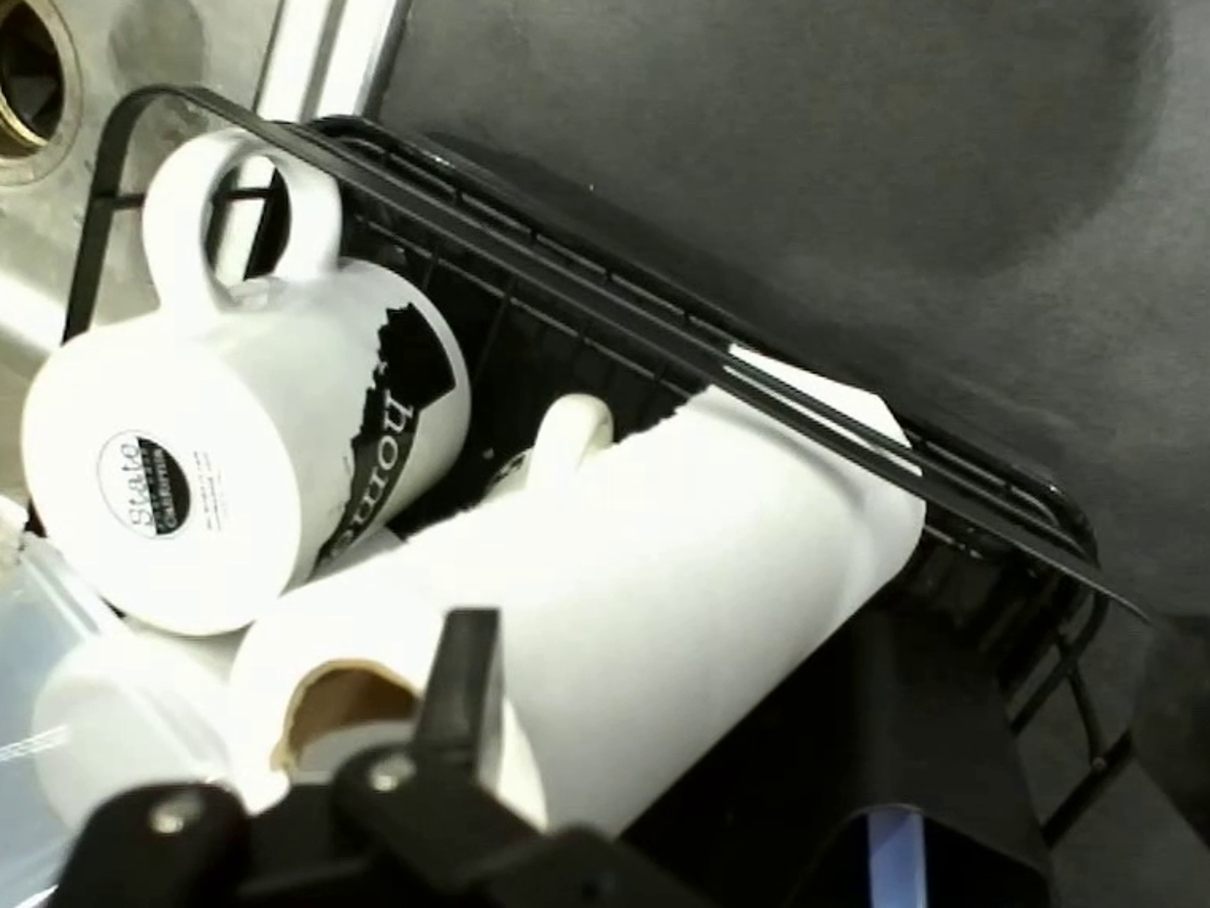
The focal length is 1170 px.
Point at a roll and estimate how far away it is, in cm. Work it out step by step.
Position in the image: (695, 555)
Opposite edges: (513, 495), (658, 794)
Size in pixels = √((658 − 513)² + (794 − 495)²) = 332 px
Actual size ≈ 6.2 cm
Distance = focal length × actual size / size in pixels = 1170 × 6.2 / 332 = 21.8 cm
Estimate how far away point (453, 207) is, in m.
0.33
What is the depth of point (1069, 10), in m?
0.34
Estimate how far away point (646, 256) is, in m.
0.40
